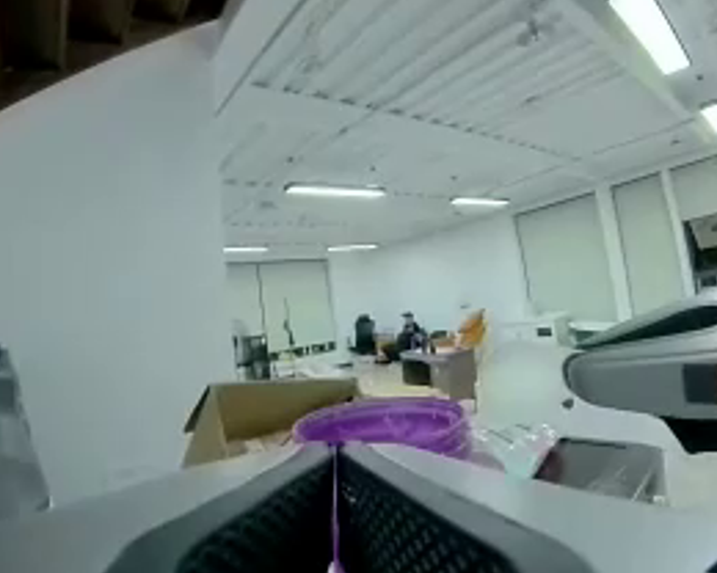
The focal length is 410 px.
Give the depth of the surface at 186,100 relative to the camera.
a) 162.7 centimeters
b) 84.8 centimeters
a) 162.7 centimeters
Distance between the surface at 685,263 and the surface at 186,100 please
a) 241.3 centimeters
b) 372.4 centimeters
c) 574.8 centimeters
c) 574.8 centimeters
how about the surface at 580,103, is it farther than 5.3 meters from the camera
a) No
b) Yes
a) No
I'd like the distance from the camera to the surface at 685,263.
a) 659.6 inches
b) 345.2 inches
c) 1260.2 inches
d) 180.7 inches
d) 180.7 inches
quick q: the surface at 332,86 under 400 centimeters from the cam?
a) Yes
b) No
a) Yes
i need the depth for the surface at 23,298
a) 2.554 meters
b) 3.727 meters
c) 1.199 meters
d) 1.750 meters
c) 1.199 meters
